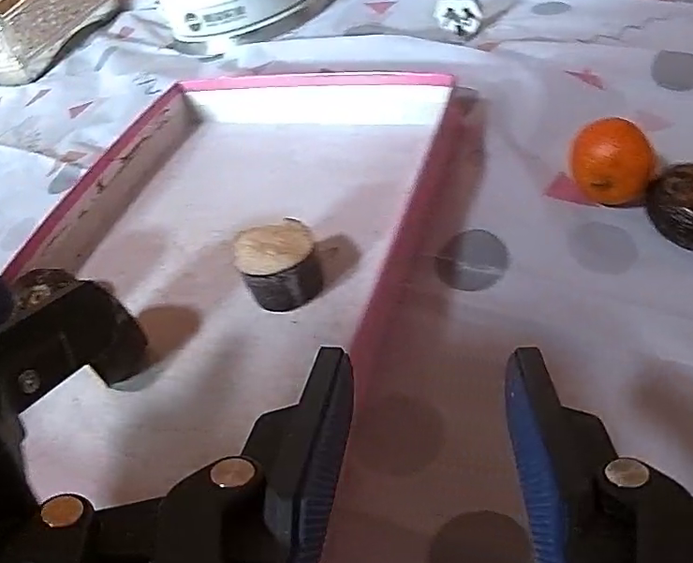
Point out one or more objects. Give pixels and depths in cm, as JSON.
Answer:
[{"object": "pink-rimmed tray", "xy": [413, 212], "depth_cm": 22.4}]

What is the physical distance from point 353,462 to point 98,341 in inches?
3.61

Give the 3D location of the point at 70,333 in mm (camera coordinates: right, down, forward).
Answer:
(-66, 14, 127)

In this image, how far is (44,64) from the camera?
541 millimetres

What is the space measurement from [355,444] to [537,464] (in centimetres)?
10.9

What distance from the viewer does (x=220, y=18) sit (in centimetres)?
42.1

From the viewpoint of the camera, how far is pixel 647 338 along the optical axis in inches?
7.52

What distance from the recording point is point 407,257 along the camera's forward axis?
0.745 ft

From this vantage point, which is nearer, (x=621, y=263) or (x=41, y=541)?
(x=41, y=541)

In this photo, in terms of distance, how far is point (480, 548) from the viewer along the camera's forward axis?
0.517 feet

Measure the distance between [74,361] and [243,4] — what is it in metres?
0.370

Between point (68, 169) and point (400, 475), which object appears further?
point (68, 169)

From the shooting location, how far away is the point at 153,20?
21.37 inches

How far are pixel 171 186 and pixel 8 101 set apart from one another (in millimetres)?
358

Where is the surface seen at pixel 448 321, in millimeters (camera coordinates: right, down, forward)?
(38, 15, 214)

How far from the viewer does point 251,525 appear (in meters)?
0.077

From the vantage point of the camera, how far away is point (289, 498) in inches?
3.07

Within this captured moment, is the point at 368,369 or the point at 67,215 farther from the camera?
the point at 67,215
